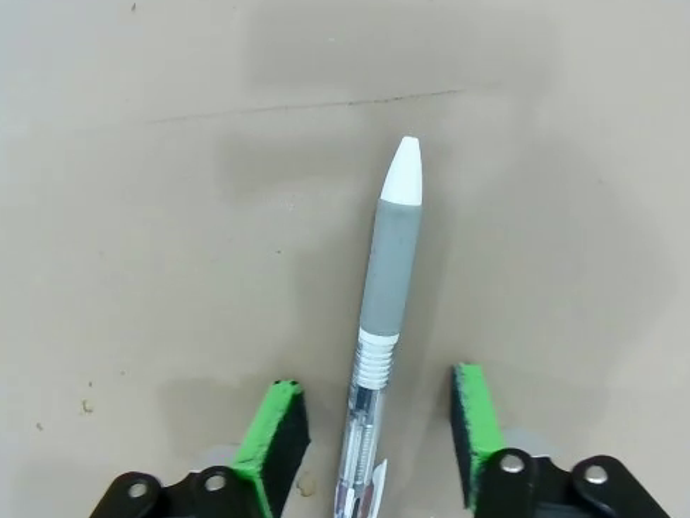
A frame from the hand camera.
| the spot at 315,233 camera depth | 0.132 metres |
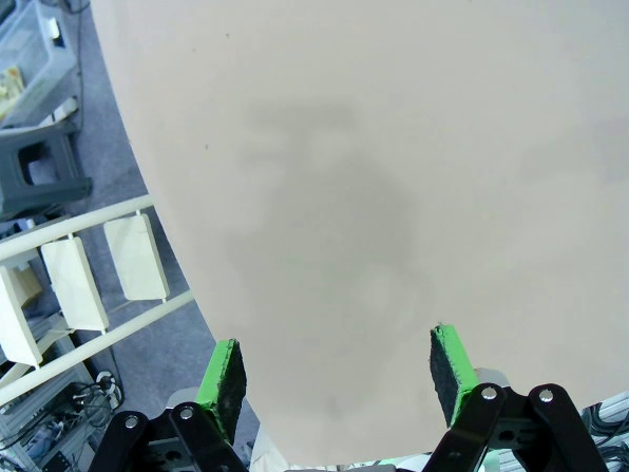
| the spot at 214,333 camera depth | 0.368 metres |
